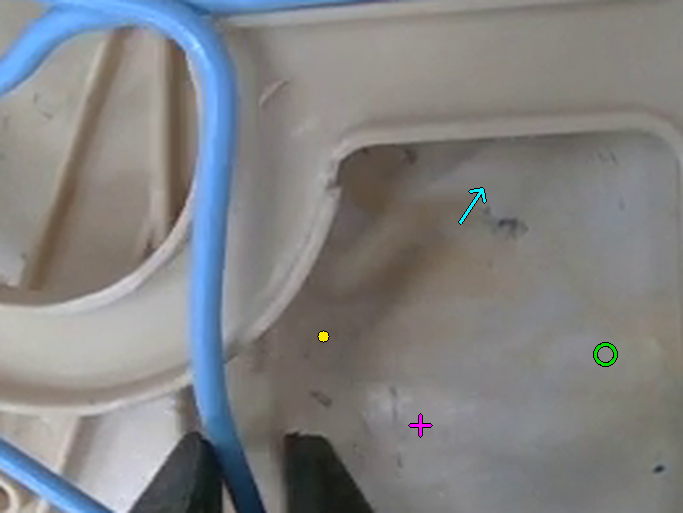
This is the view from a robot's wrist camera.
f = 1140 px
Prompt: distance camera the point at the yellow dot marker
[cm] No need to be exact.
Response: 16

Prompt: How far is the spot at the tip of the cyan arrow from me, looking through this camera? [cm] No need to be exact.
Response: 15

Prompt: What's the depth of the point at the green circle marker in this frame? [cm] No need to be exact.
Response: 15

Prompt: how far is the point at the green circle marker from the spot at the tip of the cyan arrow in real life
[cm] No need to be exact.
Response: 3

